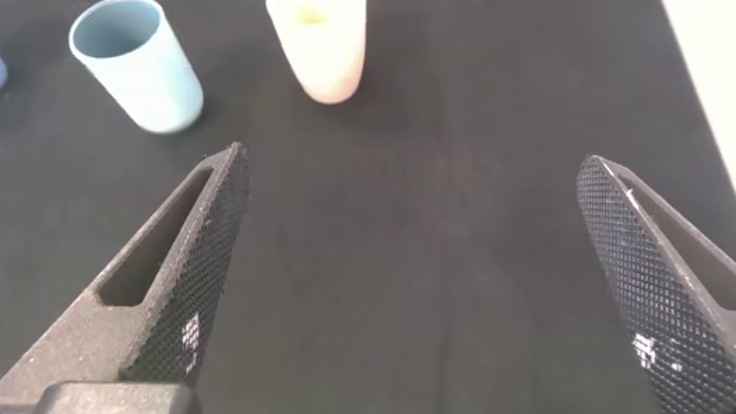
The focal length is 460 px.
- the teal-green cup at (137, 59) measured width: 7.0 centimeters
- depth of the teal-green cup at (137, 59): 33.7 centimeters
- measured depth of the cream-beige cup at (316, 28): 33.9 centimeters
